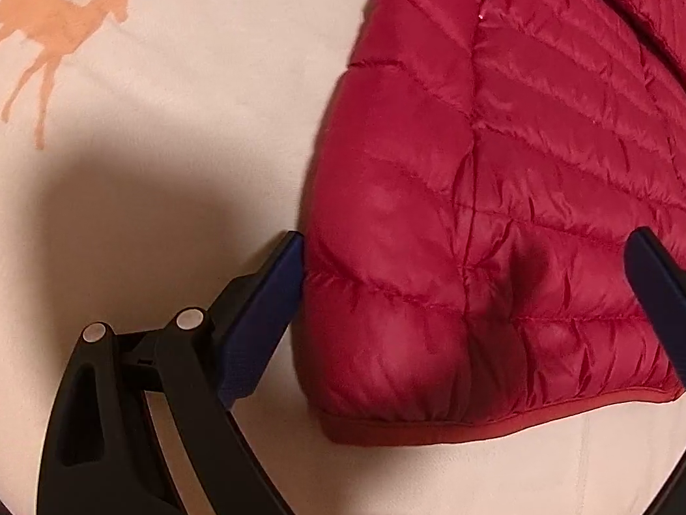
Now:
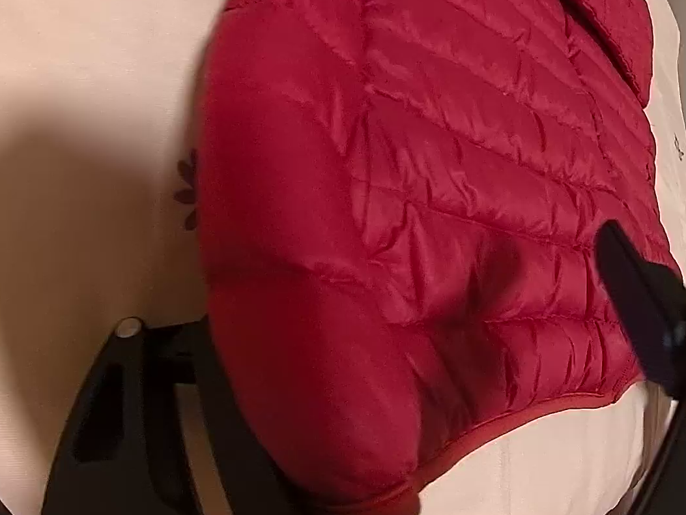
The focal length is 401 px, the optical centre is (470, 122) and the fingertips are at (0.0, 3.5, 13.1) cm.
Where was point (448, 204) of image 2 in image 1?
[549, 220]
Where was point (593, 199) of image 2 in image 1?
[669, 215]
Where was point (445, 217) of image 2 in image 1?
[546, 231]
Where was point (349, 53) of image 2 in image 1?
[458, 98]
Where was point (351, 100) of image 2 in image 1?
[460, 139]
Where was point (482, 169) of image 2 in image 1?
[577, 189]
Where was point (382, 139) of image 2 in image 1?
[489, 169]
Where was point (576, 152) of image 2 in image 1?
[655, 172]
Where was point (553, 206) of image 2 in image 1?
[635, 221]
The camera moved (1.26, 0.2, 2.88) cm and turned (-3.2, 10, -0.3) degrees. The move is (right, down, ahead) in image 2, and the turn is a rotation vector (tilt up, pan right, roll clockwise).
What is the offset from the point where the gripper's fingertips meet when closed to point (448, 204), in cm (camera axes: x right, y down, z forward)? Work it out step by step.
Match in image 1: (549, 220)
Lens distortion: too large to triangulate
Estimated depth: about 12.9 cm
Right of the camera = (x - centre x) * depth / focal length = (448 - 470) * 12.9 / 401 = -0.7 cm
Down from the camera = (y - centre y) * depth / focal length = (204 - 122) * 12.9 / 401 = 2.6 cm
Offset = (right, down, depth) - fingertips = (-0.7, 2.6, 12.9) - (0.0, 3.5, 13.1) = (-0.7, -0.9, -0.2) cm
Is that point where the fingertips would close? yes
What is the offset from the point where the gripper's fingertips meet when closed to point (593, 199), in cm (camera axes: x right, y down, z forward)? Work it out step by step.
Match in image 1: (669, 215)
Lens distortion: too large to triangulate
Estimated depth: about 19.3 cm
Right of the camera: about 6.2 cm
Down from the camera: about 3.9 cm
Offset = (right, down, depth) - fingertips = (6.2, 3.9, 19.3) - (0.0, 3.5, 13.1) = (6.2, 0.4, 6.2) cm
Is that point where the fingertips would close? no
